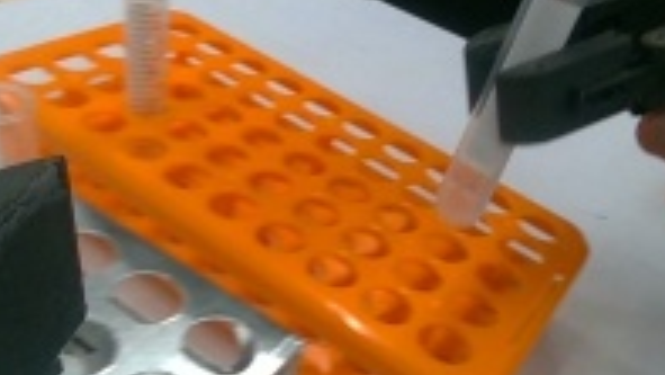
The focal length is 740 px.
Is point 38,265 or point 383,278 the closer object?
point 38,265

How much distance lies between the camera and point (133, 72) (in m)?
0.293

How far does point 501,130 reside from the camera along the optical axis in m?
0.200

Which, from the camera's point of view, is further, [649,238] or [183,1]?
[183,1]

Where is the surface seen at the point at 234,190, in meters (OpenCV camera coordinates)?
(-0.036, 0.001, 0.275)

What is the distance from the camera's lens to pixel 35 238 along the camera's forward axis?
0.263ft

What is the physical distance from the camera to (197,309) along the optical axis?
0.190 m

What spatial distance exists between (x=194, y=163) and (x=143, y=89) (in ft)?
0.133

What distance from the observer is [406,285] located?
0.264 meters

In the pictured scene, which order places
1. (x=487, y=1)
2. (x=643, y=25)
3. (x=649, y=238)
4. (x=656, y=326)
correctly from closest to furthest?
(x=643, y=25) → (x=656, y=326) → (x=649, y=238) → (x=487, y=1)

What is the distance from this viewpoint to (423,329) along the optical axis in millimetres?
238

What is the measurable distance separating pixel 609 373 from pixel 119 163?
21.9cm

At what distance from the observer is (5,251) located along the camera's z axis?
0.245ft

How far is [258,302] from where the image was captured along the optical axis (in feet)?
0.847

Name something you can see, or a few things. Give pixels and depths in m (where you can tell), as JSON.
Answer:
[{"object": "orange rack", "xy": [194, 99], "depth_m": 0.330}, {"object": "tube", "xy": [548, 21]}]

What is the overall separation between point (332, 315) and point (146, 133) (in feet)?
0.366

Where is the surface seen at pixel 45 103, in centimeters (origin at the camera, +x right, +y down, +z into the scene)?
(-11.4, -3.4, 29.5)

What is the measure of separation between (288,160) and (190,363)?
0.458 feet
